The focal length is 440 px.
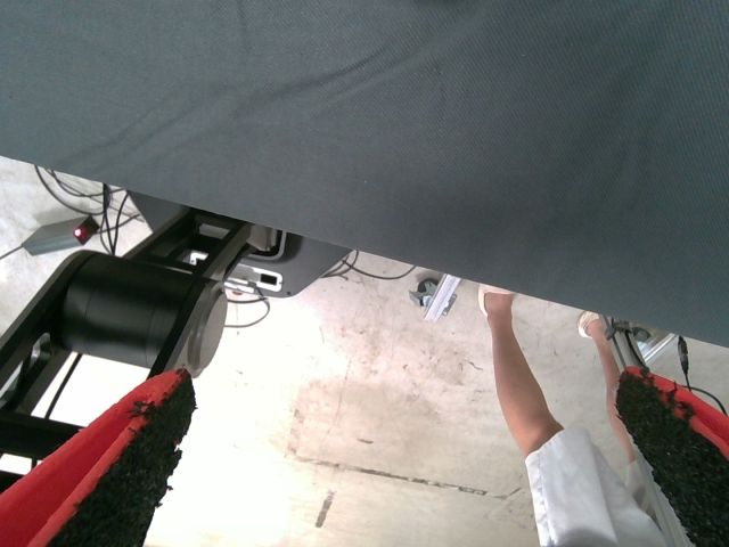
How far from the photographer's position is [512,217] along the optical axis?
20.6 centimetres

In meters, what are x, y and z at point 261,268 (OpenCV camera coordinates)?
(-0.249, -0.030, 1.026)

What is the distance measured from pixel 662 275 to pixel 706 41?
109 millimetres

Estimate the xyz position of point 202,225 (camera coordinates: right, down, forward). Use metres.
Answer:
(-0.306, -0.104, 0.807)

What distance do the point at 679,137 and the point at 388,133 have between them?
0.381 feet

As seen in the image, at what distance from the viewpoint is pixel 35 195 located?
142.8 cm

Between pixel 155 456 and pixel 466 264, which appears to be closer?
pixel 155 456

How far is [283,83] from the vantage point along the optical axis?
175 millimetres

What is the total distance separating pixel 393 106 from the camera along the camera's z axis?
17.8 centimetres

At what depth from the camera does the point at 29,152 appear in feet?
0.678

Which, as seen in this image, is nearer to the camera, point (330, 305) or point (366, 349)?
point (330, 305)

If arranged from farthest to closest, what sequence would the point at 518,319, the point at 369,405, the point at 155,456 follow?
the point at 369,405, the point at 518,319, the point at 155,456

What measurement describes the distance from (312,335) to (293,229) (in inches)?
61.93

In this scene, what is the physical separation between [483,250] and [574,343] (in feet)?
5.291

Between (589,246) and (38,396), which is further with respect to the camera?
(38,396)

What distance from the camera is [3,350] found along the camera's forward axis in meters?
0.418

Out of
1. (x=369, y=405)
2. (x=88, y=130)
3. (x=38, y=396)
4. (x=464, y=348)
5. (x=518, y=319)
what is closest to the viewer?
(x=88, y=130)

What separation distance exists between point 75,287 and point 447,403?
1.747 meters

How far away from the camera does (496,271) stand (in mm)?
228

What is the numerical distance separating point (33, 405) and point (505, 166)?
21.27 inches

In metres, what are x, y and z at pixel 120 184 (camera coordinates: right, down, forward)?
(-0.122, -0.048, 0.213)

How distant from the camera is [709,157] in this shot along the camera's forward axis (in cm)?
17.7

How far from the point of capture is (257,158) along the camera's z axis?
0.652 ft
